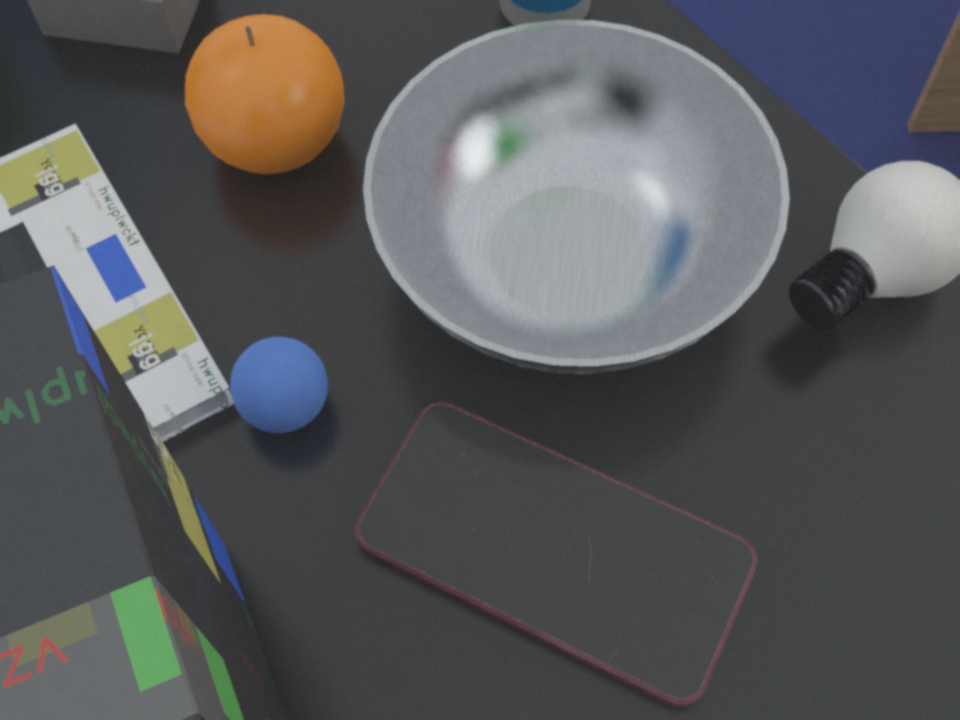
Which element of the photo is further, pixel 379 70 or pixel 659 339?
pixel 379 70

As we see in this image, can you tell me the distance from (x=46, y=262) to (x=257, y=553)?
0.548 feet

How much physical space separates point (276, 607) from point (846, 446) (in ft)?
0.80

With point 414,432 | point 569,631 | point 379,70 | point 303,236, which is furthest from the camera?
point 379,70

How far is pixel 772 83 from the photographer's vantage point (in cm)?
167.8

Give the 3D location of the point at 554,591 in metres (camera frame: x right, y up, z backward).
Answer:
(0.029, -0.090, -0.469)

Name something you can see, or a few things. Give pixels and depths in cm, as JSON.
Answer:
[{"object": "bulb", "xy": [885, 243], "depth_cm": 49.5}, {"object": "bowl", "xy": [576, 195], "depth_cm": 56.2}]

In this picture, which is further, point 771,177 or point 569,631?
point 771,177

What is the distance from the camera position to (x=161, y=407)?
1.645 feet

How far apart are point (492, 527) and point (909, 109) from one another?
4.502 feet

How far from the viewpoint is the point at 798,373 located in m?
0.52

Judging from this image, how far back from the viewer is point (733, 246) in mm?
519

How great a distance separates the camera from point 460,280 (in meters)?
0.53

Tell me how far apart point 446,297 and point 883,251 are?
0.600 ft

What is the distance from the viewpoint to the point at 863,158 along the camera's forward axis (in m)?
1.61

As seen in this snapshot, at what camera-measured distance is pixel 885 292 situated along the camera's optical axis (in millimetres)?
507

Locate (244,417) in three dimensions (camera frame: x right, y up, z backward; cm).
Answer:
(-9.6, -2.4, -49.3)

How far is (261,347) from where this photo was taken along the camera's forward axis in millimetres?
488
